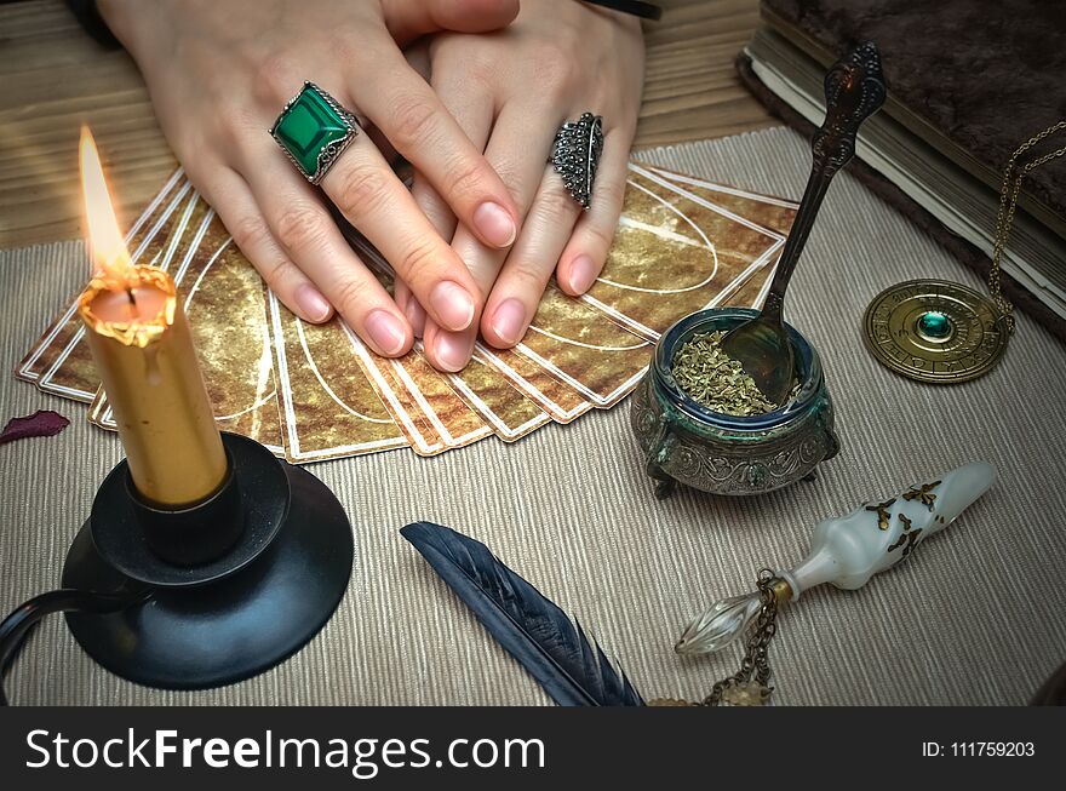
Which one is closer to the lens, the ornate metal spoon or the lit candle at pixel (144, 360), in this image? -> lit candle
Grasp planning: width of the black candle holder (inches)? Leave out the unit. -> 3.8
open gripper how much for the lit candle at pixel (144, 360) (inches)? Leave out the unit. -> 1.0
Let me know the length of the lit candle at pixel (144, 360). (in inches) Leave out the unit. -> 4.2
From this photo, how wide is the black feather (inches)? Leave out the unit. -> 0.8
In the actual world, the black feather at pixel (523, 619) is how far from the black candle holder at pixel (210, 574) (inches)? Leave out the unit. -> 4.1
